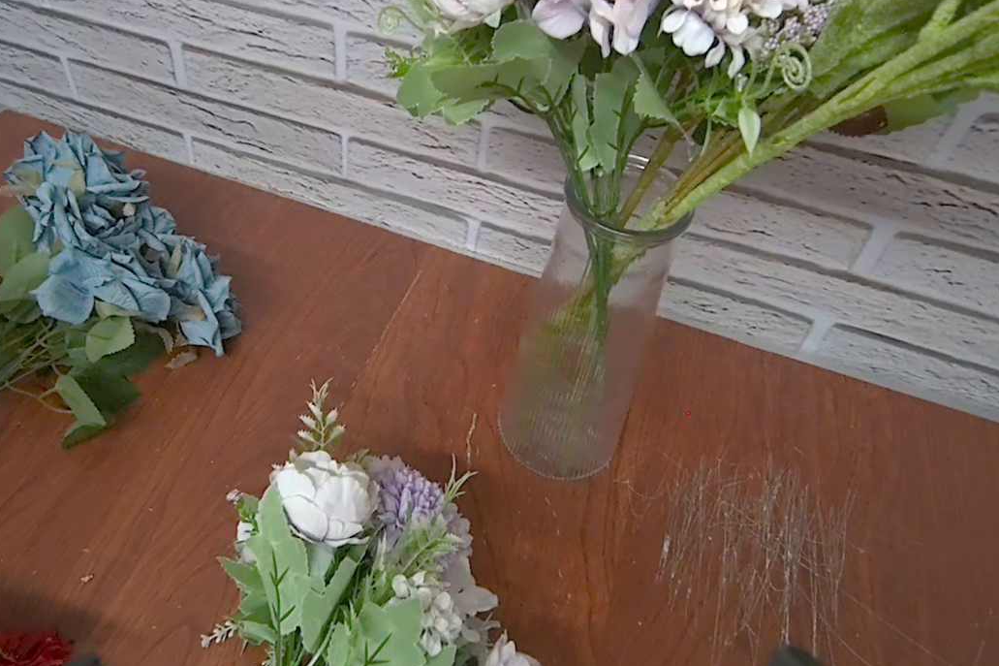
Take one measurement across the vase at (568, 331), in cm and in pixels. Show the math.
Real span ~ 7.5 cm
Edges: (526, 318), (644, 354)
Span in pixels = sqrt((644 - 526)**2 + (354 - 318)**2) = 123 px
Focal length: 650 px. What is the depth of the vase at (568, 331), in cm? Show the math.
Distance = focal length * real span / span in pixels = 650 * 7.5 / 123 = 39.6 cm
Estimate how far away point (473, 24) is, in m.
0.26
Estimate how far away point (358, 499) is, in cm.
32.2
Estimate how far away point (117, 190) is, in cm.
47.4
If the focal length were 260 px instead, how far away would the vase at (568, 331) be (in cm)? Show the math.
Distance = focal length * real span / span in pixels = 260 * 7.5 / 123 = 15.9 cm
